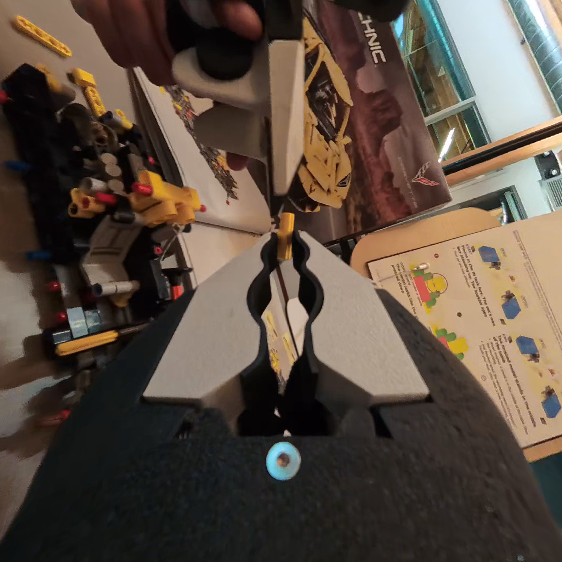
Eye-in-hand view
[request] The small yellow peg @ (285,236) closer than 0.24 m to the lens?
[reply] yes
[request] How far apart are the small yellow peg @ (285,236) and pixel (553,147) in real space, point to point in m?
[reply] Straight line: 2.954 m.
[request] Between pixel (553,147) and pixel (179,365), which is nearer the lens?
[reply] Pixel (179,365) is nearer.
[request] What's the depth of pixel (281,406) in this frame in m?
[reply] 0.185 m or so.
